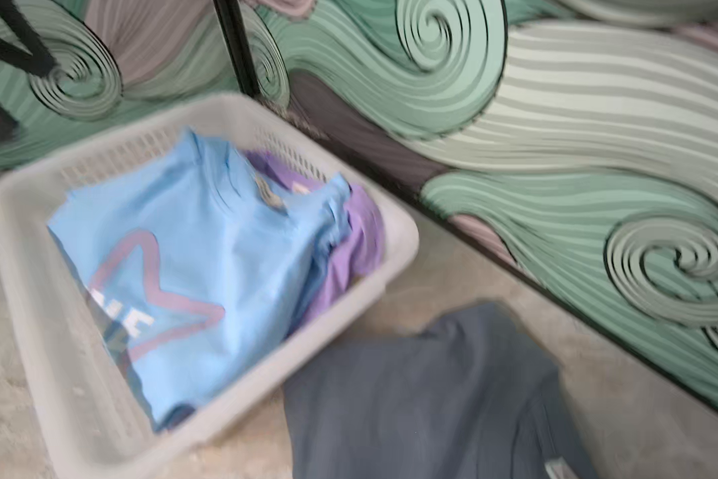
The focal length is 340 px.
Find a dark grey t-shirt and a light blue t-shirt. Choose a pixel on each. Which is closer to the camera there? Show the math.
Dark grey t-shirt: pixel (430, 423), depth ≈ 26.6 cm
Light blue t-shirt: pixel (200, 266), depth ≈ 31.4 cm
Depths: 26.6 < 31.4
Closer: dark grey t-shirt
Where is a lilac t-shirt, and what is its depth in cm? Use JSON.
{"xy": [357, 254], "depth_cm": 30.1}
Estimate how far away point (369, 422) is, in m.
0.270
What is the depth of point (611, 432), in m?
0.276
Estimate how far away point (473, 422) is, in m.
0.267
